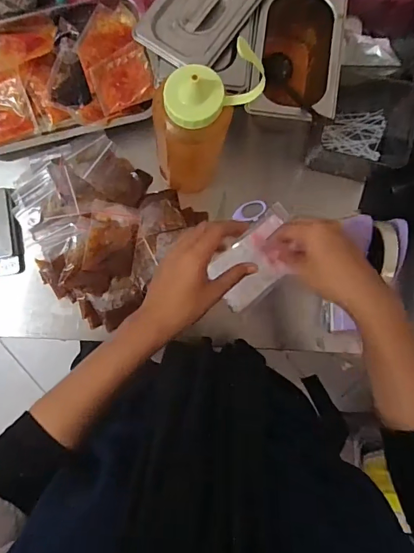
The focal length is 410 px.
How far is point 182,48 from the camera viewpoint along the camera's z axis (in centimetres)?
49.3

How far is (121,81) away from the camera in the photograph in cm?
57.1

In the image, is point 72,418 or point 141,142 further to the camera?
point 141,142

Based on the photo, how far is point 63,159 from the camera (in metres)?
0.555

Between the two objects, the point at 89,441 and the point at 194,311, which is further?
the point at 194,311

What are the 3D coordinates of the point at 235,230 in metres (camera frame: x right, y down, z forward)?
(0.028, -0.049, 0.440)

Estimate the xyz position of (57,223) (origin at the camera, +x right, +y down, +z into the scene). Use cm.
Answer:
(-20.8, -7.4, 55.6)

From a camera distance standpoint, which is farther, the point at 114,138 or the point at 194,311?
the point at 114,138

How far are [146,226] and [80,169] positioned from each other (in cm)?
12.2

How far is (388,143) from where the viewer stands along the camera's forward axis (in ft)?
1.984

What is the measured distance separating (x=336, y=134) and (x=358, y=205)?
10.6cm

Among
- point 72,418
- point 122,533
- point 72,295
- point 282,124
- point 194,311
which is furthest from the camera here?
point 282,124

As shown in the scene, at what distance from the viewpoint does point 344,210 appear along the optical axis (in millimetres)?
636

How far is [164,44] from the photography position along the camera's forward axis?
491 millimetres

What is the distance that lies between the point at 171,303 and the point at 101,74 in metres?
0.376

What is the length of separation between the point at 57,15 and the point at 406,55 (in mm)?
489

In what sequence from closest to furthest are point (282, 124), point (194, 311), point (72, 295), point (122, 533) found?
point (122, 533) < point (194, 311) < point (72, 295) < point (282, 124)

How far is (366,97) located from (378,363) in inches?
17.59

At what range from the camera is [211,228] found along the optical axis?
41.7cm

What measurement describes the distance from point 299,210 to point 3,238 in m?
0.449

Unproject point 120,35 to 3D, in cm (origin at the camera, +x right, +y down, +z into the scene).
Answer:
(-12.5, -34.7, 57.6)

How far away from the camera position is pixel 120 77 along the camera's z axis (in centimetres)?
57.1

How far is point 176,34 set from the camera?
49.5 cm
